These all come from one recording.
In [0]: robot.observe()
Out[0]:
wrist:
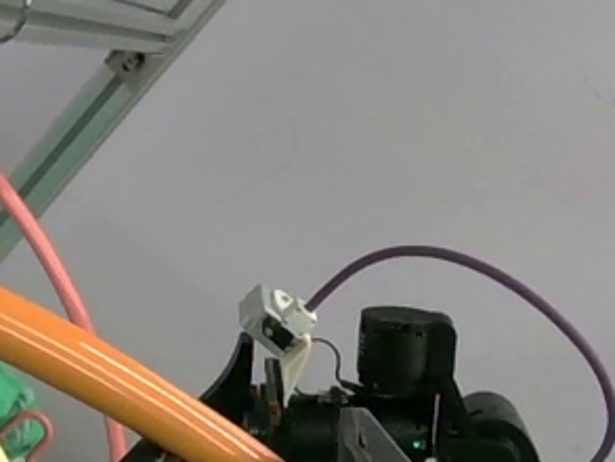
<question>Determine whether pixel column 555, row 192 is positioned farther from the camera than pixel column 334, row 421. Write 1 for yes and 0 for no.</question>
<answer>1</answer>
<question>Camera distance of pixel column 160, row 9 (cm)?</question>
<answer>About 69.2 centimetres.</answer>
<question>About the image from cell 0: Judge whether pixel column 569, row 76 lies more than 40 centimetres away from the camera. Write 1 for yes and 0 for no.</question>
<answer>1</answer>
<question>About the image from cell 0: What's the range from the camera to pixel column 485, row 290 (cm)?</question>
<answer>About 89.6 centimetres.</answer>
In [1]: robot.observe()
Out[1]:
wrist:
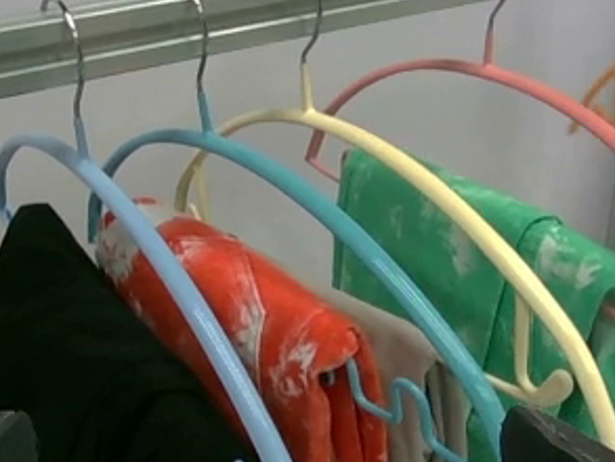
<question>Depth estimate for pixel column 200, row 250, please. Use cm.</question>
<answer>About 47.3 centimetres.</answer>
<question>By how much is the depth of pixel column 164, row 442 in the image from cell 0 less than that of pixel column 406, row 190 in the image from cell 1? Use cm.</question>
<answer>48.7 centimetres.</answer>
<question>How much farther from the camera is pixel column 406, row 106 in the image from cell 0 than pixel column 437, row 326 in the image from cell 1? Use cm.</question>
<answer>54.1 centimetres.</answer>
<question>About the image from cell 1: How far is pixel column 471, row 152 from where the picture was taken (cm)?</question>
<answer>About 97.4 centimetres.</answer>
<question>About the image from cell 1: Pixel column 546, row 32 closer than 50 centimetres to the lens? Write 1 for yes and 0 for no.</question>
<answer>0</answer>
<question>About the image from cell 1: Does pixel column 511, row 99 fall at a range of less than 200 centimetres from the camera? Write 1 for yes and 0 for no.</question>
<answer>1</answer>
